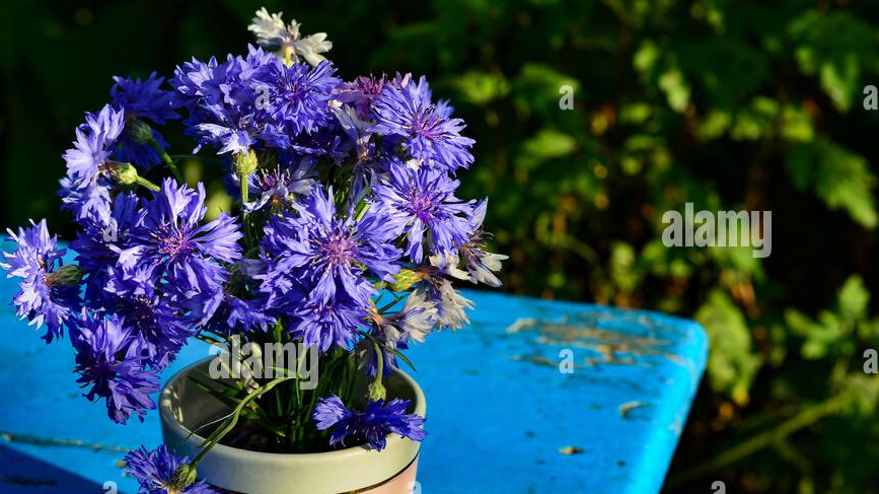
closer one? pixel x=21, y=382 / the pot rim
Looks like the pot rim.
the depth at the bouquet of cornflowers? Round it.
Approximately 73cm.
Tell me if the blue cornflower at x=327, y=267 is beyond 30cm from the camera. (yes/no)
yes
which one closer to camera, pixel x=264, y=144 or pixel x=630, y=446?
Pixel x=264, y=144, by the look of it.
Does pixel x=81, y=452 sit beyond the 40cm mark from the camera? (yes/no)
yes
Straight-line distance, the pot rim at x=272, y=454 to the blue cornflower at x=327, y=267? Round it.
~8cm
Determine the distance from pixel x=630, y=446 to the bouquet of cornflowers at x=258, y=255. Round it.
approx 26cm
